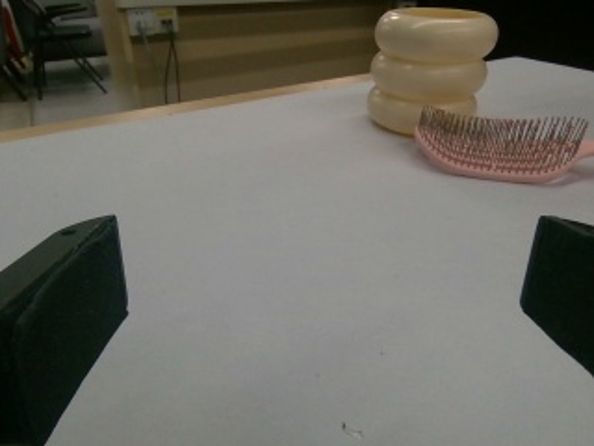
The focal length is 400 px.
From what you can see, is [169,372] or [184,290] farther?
[184,290]

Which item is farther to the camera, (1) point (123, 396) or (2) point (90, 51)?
(2) point (90, 51)

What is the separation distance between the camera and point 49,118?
2.37m

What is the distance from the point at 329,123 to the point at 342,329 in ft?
0.89

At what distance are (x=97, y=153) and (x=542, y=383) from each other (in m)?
0.35

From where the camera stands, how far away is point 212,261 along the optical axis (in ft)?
0.73

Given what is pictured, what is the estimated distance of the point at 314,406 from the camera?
153mm

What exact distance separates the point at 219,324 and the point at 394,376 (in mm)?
79

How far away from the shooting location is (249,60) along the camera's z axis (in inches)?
63.69

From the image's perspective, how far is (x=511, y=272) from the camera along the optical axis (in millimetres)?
223

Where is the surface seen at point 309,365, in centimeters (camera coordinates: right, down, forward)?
(0.5, 5.9, 16.8)

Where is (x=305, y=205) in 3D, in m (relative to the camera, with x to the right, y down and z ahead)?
(0.005, -0.012, 0.276)

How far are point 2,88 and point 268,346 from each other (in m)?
3.71

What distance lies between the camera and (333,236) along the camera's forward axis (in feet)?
0.81

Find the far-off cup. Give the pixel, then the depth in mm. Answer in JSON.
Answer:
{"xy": [433, 71], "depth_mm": 341}

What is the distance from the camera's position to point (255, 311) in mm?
192

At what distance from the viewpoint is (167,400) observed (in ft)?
0.50

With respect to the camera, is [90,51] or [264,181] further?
[90,51]
